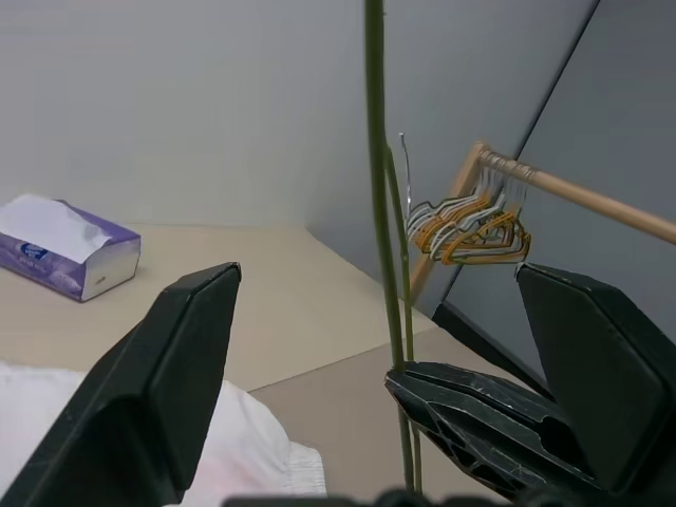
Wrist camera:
Tell me how far into the scene the spot at (569, 304) sits, measured from the camera.
(1) 17 in
(2) 6 in
(3) 3 in
(4) 10 in
3
How far is the spot at (82, 293) from where the picture was taken?
(1) 17 in
(2) 28 in
1
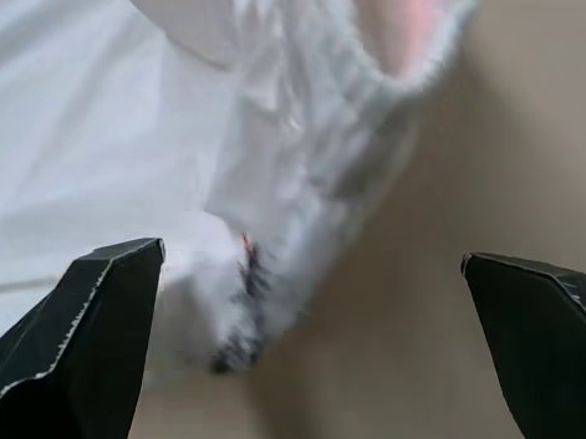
Tell me how far into the scene the spot at (54, 142) sits, measured from the camera.
(1) 4 in
(2) 8 in
2
How far is the spot at (179, 71) from where the picture was taken?
(1) 4 in
(2) 11 in
(3) 7 in
(4) 17 in
3
